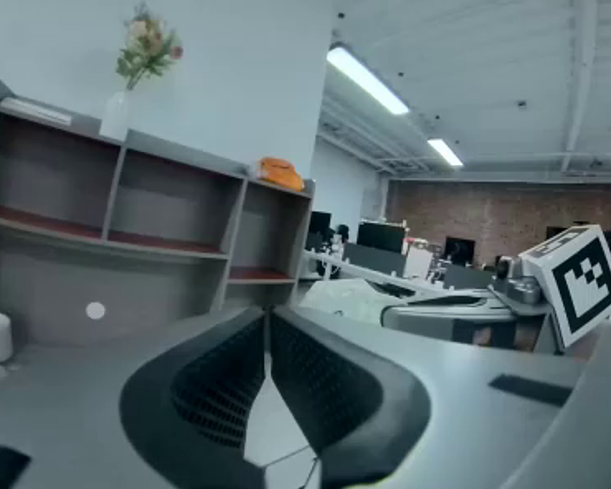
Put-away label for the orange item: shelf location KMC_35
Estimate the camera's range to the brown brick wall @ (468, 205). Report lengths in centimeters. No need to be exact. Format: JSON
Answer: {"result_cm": 442}
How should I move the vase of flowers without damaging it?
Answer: Hold the vase firmly around its body, keep it upright, and avoid squeezing the flowers.
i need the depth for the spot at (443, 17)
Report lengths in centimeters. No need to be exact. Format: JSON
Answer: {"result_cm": 139}
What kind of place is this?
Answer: An open office or workspace
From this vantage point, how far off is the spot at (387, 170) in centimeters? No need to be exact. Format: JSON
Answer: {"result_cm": 456}
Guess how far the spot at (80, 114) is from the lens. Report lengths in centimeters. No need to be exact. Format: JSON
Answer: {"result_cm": 40}
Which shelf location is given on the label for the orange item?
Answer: KMC_35
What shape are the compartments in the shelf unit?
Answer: The open compartments are roughly rectangular.
